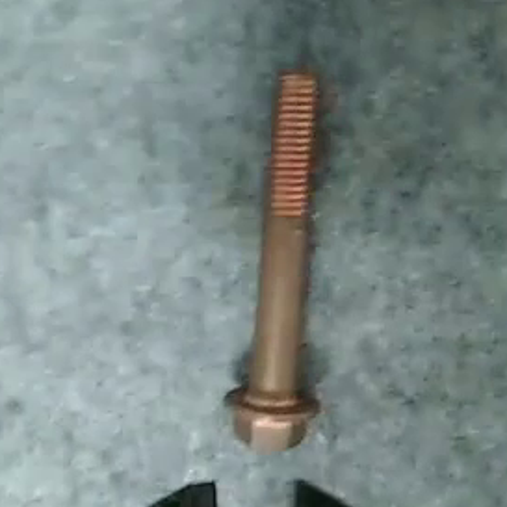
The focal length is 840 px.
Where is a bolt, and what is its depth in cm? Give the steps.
Pixel: (281, 273)
Edge pixels: (271, 450), (275, 95)
Apparent span = √((275 - 271)² + (450 - 95)²) = 355 px
True span ≈ 7.2 cm
Depth = focal length × true span / apparent span = 840 × 7.2 / 355 = 17.0 cm
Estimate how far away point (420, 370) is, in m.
0.187
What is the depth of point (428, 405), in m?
0.189
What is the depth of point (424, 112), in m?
0.169
